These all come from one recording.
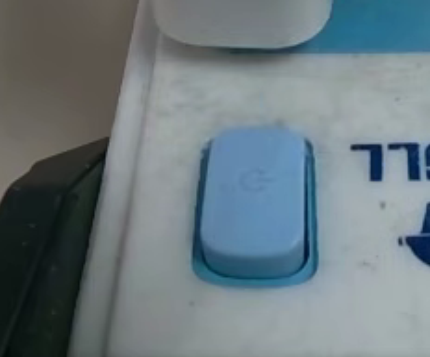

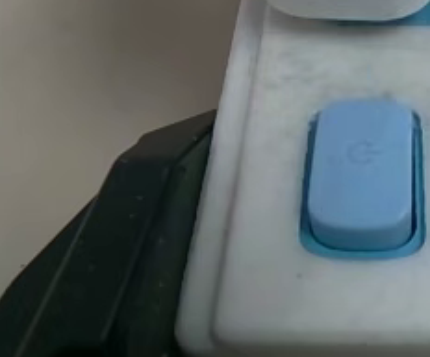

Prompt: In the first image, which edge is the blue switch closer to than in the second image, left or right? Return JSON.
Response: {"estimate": "left"}

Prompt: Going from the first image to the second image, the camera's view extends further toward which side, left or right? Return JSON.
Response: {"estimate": "left"}

